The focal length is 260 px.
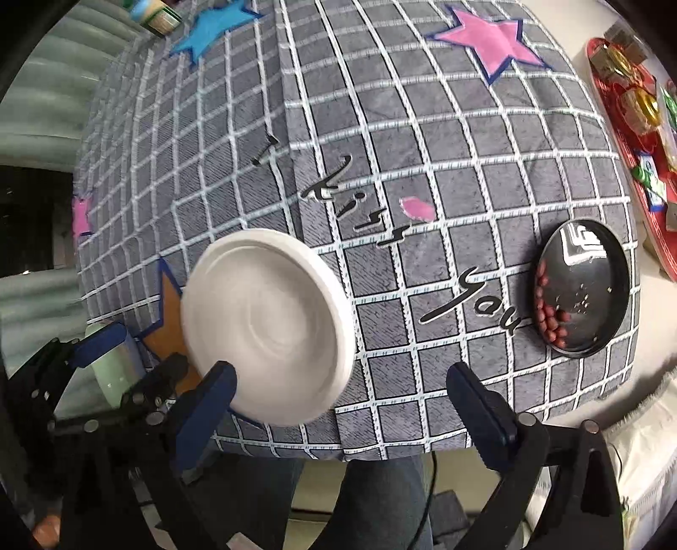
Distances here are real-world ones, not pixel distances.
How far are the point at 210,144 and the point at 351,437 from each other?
321 mm

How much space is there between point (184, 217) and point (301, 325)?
168mm

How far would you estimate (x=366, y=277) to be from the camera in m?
0.199

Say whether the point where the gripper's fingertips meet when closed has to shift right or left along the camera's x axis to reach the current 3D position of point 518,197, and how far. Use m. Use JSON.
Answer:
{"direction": "right", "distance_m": 0.147}

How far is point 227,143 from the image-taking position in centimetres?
21.3

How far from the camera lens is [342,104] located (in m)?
0.181

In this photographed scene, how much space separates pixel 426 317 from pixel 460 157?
131mm

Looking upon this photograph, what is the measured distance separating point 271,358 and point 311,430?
8.3 cm

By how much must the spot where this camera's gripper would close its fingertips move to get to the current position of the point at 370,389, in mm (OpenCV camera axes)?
(25, 50, 77)

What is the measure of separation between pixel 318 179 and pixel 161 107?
26.2 cm

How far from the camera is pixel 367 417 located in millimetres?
210

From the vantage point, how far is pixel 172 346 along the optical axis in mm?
252

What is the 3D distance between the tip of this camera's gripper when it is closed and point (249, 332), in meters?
0.118

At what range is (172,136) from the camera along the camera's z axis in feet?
0.723

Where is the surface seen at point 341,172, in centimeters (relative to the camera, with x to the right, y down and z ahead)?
(0.1, -8.9, 19.1)

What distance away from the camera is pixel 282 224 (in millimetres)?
214

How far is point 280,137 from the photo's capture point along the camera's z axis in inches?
8.06

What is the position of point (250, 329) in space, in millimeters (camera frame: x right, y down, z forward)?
(-78, 38, 216)

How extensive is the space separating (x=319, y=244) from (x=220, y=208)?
10.9 centimetres

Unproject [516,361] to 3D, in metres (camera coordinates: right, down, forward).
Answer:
(0.155, 0.066, 0.183)

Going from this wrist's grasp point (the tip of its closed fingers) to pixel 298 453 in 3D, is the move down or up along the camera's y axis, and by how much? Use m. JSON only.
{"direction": "down", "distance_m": 0.135}

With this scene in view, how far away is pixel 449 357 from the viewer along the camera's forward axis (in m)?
0.192
